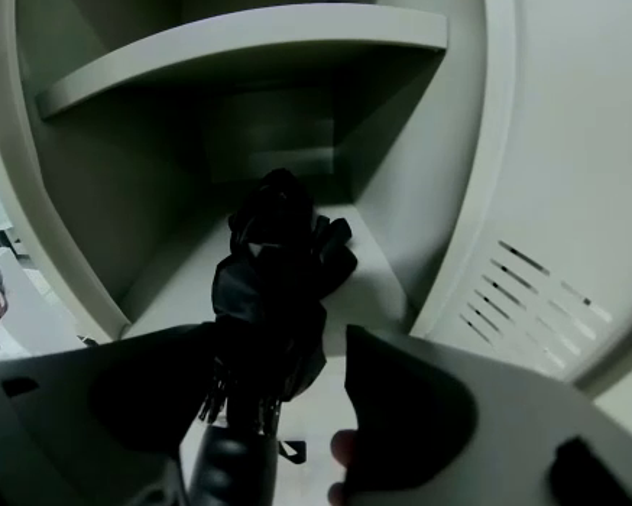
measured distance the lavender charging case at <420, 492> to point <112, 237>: not in view
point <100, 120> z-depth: 123 millimetres
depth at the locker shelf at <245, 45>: 78 millimetres
